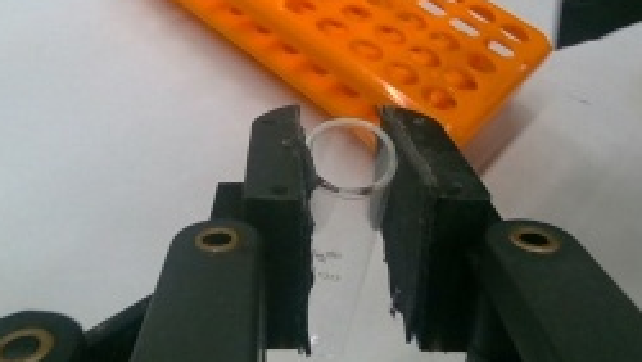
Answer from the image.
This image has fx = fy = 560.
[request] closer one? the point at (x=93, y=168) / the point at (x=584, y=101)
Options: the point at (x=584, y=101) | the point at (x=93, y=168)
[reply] the point at (x=93, y=168)
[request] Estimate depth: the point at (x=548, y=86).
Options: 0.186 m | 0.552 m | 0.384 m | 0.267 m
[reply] 0.384 m
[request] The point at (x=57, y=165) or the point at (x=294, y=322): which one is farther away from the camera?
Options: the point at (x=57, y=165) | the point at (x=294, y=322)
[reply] the point at (x=57, y=165)
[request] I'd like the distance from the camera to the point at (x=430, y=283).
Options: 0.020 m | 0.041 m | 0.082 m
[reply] 0.082 m
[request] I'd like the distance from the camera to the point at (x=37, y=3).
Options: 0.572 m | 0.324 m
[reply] 0.324 m
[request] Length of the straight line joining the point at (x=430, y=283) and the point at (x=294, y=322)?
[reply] 0.020 m
